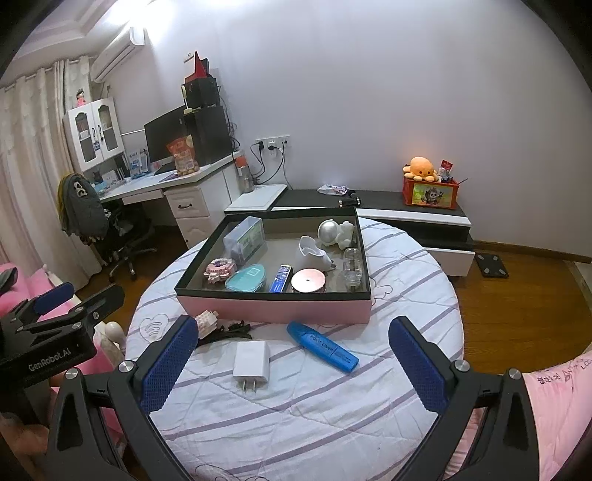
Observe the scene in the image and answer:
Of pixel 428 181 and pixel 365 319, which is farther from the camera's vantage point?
pixel 428 181

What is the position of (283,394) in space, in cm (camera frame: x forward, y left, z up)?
(22.1, 0.9, -15.8)

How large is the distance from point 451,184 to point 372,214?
51.9 cm

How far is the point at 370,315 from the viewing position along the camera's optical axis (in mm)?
294

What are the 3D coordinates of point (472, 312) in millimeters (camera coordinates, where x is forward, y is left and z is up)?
(945, -1007, -328)

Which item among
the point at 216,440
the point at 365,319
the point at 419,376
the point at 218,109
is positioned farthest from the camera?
the point at 218,109

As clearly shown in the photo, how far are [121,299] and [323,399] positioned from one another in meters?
0.217

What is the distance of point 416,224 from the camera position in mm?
1075

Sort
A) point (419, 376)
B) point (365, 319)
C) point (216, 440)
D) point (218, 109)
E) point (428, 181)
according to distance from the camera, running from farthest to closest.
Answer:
point (218, 109) > point (428, 181) > point (365, 319) > point (216, 440) > point (419, 376)

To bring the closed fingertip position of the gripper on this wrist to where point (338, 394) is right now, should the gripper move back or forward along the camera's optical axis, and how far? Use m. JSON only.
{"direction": "forward", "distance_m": 0.081}

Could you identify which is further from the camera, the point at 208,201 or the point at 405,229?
the point at 208,201

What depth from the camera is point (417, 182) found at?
1078 mm

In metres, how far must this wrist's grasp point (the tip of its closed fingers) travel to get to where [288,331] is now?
0.173

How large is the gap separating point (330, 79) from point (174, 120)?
111.4cm

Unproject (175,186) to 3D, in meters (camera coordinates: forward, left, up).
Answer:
(1.205, 0.699, 0.404)

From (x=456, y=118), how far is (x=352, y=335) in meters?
1.473

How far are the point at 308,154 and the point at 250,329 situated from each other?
52.77 inches

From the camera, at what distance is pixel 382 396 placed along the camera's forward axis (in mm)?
196

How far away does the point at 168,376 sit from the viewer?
73 mm

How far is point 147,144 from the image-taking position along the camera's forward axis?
146.9 cm

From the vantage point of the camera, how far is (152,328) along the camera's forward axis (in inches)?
12.48

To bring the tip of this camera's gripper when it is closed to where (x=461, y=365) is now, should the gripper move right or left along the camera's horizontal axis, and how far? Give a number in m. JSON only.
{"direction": "right", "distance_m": 0.063}

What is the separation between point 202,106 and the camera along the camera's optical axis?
110.4 centimetres

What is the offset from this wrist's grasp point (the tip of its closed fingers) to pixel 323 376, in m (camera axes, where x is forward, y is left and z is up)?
(0.104, -0.035, -0.104)

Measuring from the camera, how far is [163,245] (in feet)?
6.674

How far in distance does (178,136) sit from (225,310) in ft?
5.255

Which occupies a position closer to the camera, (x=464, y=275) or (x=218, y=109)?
(x=464, y=275)
